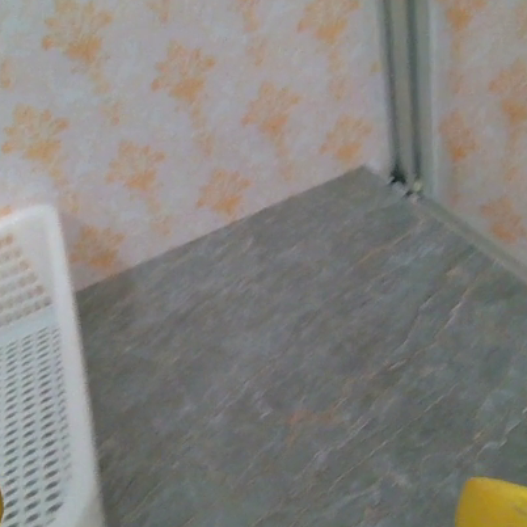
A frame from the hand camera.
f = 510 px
How much more forward travel do the fingers need to be level with the wallpaper at (159,117)?
=> The wallpaper at (159,117) is 43.1cm ahead.
am I lined up on the wallpaper at (159,117) to within 3cm
(yes/no)
=> no
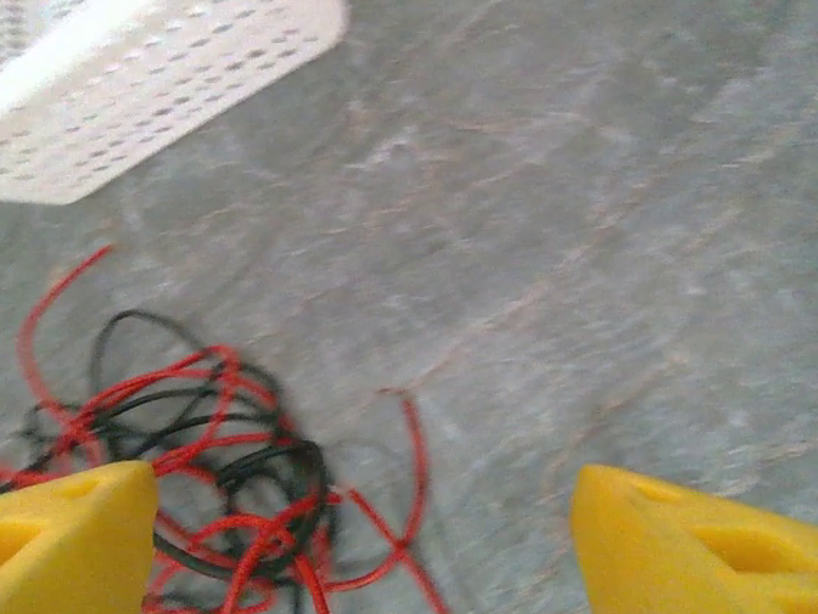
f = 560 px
How much more forward travel do the fingers need to be level with the white basket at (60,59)?
=> The white basket is 12.8cm ahead.
